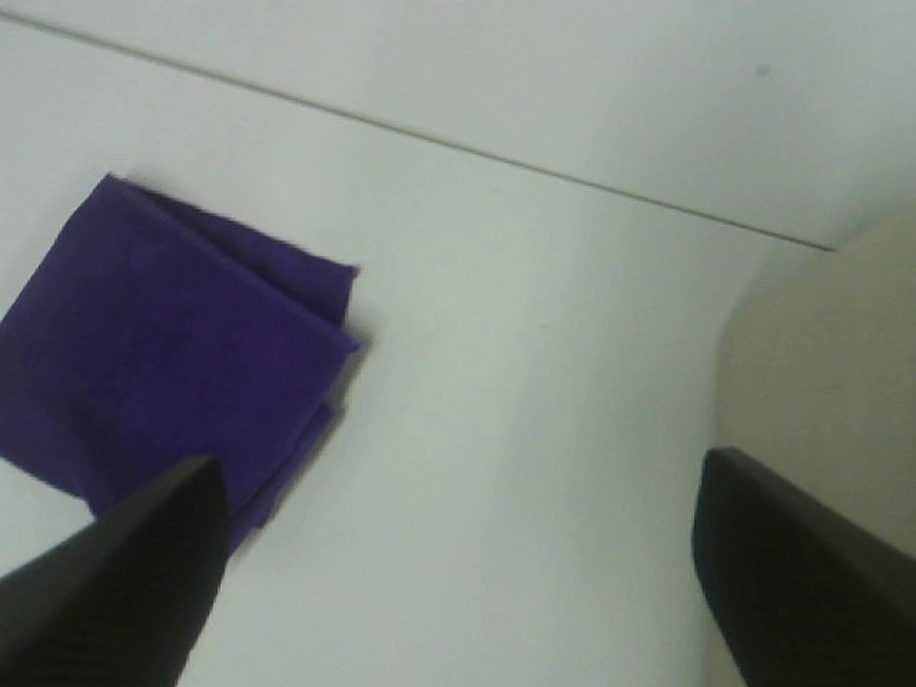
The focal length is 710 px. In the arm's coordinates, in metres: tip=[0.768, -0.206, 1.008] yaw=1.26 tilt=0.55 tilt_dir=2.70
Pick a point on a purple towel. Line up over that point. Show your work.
Purple towel: at (159, 359)
Where the gripper would land: (406, 469)
Gap right in the image ≈ -0.125 m
Gap up in the image ≈ 0.054 m
Image right, in the arm's axes = (cos(yaw), sin(yaw)) = (cos(1.26), sin(1.26)) = (0.306, 0.952)
Image up, in the arm's axes = (-sin(yaw), cos(yaw)) = (-0.952, 0.306)
Move = gap right · image right + gap up · image up = -0.125 · (0.306, 0.952) + 0.054 · (-0.952, 0.306) = (-0.090, -0.102) m
Target = tip + move = (0.768, -0.206) + (-0.090, -0.102) = (0.678, -0.308) m
Distance to move = √((-0.090)² + (-0.102)²) = 0.136 m
Lined up already (within 0.02 m)? 0.136 ≥ 0.02, so no
